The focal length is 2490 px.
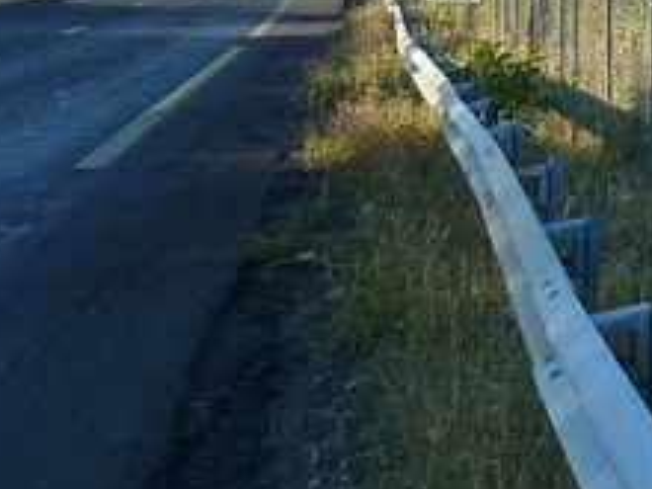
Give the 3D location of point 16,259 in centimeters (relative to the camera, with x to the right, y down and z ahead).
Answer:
(-141, 7, 1195)

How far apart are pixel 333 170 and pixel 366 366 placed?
6862 mm

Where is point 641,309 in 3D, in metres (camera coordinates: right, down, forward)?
(0.79, 0.17, 6.27)

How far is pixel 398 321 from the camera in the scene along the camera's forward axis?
9.17m

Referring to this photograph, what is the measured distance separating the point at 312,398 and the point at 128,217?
17.7 ft

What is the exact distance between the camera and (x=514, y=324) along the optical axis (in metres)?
8.51

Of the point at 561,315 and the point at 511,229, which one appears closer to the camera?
the point at 561,315

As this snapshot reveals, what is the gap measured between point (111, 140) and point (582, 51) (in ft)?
13.6

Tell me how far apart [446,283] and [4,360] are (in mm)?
1622

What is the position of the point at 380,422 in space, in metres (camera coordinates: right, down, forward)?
(0.17, 0.54, 7.62)

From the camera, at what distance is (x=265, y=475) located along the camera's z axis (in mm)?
7239

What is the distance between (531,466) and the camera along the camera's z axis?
6.16 m

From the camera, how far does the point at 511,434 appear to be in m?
6.53

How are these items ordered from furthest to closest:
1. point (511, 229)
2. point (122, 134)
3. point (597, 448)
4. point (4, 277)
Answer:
point (122, 134) → point (4, 277) → point (511, 229) → point (597, 448)

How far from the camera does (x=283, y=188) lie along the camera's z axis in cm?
1505

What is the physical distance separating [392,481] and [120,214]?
23.9 ft

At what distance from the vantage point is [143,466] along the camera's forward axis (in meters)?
7.42

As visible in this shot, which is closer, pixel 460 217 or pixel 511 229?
pixel 511 229

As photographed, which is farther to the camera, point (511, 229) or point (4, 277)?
point (4, 277)

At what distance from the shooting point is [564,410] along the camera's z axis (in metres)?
5.32

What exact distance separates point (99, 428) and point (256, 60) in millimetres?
20841

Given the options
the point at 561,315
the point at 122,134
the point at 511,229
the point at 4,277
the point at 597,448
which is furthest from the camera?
the point at 122,134

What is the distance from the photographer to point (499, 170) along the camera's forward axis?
30.2ft
